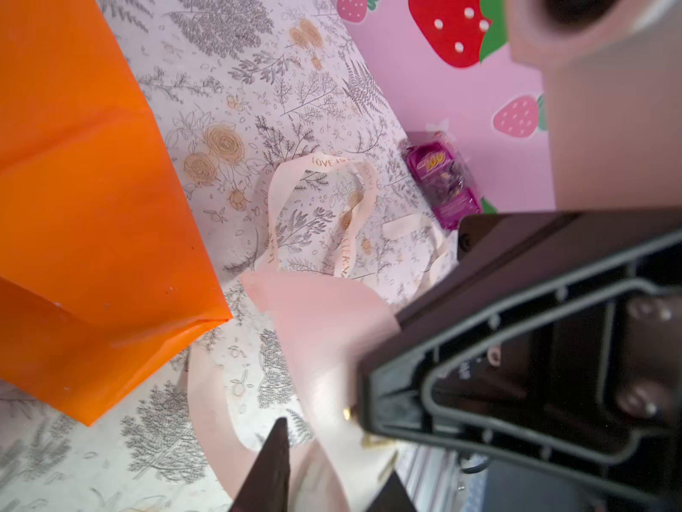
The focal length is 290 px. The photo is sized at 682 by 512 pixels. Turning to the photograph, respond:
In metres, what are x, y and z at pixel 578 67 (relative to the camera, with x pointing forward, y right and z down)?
(0.087, 0.066, -0.049)

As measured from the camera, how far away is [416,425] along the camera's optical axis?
0.062 m

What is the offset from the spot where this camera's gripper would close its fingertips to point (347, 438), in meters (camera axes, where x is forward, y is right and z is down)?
(-0.029, 0.008, -0.017)

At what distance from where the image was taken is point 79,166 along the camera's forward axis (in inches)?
5.99

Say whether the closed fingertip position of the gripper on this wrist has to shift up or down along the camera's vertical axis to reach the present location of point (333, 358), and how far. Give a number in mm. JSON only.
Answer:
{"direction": "up", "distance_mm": 33}

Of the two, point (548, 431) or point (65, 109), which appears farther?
point (65, 109)

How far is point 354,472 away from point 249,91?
0.351 meters

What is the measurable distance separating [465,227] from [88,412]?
217 millimetres

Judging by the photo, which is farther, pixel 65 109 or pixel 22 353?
pixel 65 109

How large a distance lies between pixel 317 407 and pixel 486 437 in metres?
0.040

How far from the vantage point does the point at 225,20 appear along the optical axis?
1.081 feet

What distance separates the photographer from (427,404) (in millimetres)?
61

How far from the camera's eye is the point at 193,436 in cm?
18.4

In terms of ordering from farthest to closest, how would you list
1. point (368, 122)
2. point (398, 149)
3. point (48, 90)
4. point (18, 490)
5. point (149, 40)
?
point (398, 149)
point (368, 122)
point (149, 40)
point (48, 90)
point (18, 490)

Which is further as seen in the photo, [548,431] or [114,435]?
[114,435]

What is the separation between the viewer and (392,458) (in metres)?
0.067

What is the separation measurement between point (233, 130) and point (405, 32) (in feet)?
1.418

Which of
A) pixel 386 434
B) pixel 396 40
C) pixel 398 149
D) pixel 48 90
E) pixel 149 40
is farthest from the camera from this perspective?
pixel 396 40

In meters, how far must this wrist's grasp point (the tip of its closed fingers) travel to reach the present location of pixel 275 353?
0.162

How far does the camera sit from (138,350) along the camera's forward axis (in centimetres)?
16.5

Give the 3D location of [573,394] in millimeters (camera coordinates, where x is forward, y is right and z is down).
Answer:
(78, 61, 34)

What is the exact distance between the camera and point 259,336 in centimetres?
23.8

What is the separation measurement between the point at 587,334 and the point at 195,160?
277mm

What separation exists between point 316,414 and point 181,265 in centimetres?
16.0

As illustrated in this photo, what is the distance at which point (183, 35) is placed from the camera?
0.283m

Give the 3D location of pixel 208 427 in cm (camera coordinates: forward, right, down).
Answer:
(18.9, -9.3, 11.2)

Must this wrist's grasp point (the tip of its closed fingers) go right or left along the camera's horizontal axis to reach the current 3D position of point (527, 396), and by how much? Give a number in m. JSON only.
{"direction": "right", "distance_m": 0.060}
